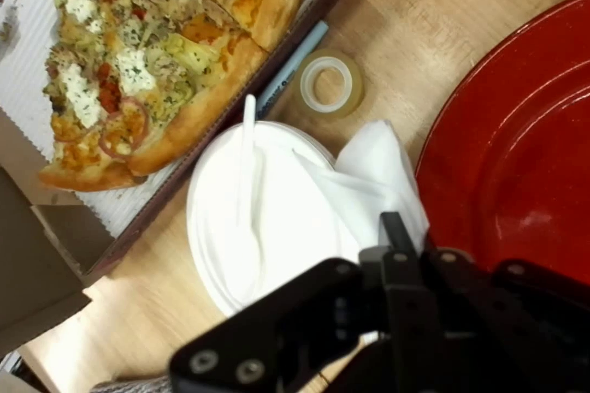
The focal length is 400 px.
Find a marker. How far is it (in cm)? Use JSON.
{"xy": [270, 94], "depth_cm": 28.4}
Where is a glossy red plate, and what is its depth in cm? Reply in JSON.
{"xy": [549, 167], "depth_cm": 24.1}
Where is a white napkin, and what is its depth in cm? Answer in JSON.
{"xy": [369, 186], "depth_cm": 17.8}
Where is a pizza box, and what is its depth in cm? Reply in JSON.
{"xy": [34, 280], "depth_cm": 31.7}
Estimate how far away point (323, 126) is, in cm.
28.4
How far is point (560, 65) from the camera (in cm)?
21.9
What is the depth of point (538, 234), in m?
0.25
